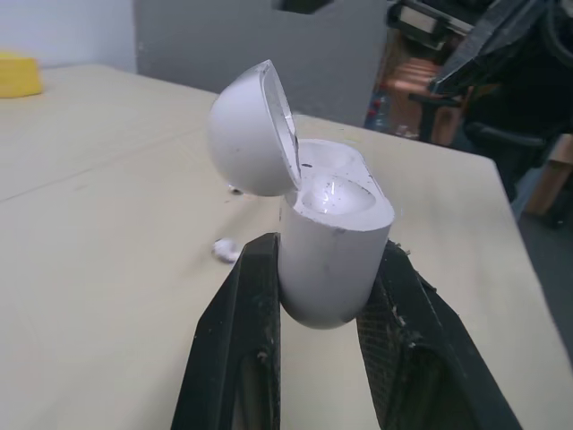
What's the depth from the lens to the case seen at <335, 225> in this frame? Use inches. 2.4 in
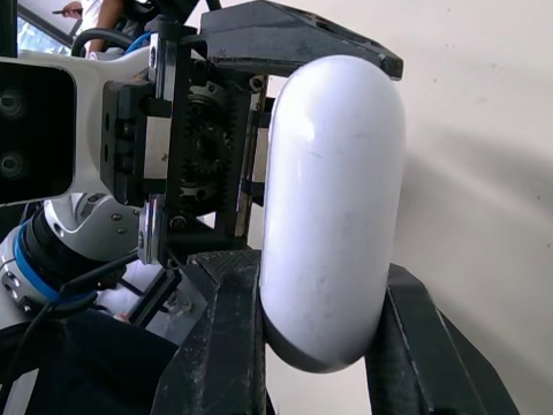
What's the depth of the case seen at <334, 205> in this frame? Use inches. 2.6 in
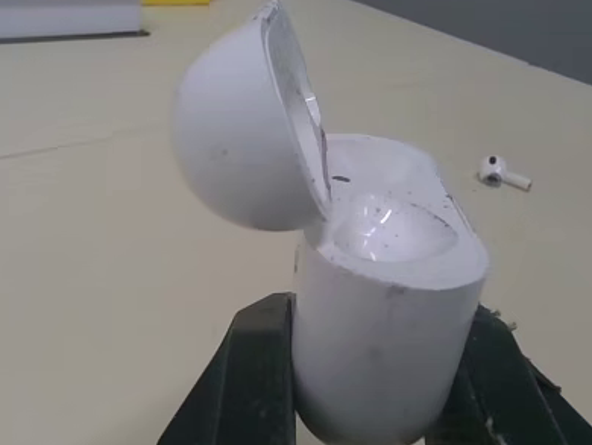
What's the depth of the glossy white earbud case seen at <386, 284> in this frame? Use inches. 2.3 in
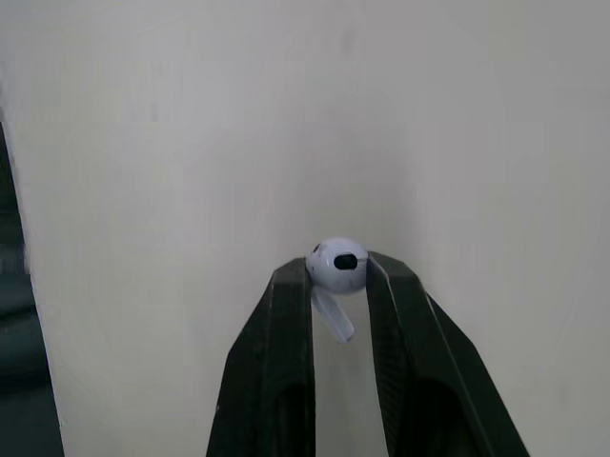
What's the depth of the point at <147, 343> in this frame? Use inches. 5.4 in
